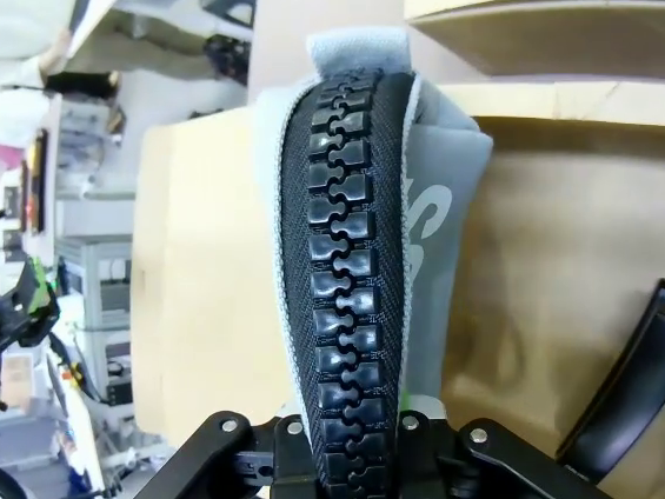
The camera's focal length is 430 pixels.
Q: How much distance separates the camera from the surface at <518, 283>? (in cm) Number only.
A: 23.3
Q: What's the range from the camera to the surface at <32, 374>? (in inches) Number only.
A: 79.1
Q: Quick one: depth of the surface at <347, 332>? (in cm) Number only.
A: 8.2
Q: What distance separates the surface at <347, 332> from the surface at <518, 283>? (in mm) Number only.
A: 184
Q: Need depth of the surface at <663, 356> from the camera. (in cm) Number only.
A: 13.9
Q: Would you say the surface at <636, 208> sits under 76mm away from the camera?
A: no
